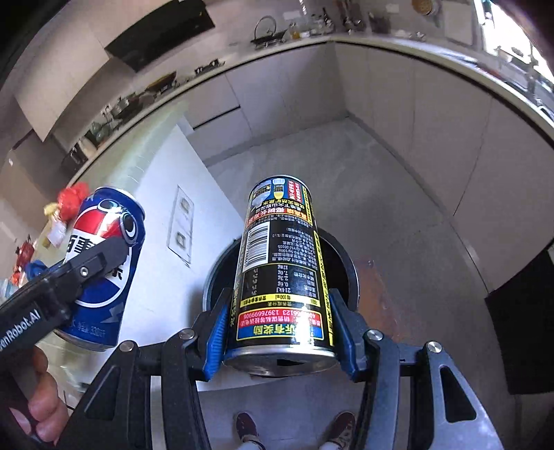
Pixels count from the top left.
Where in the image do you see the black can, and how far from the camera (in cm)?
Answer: column 280, row 273, 9.1 centimeters
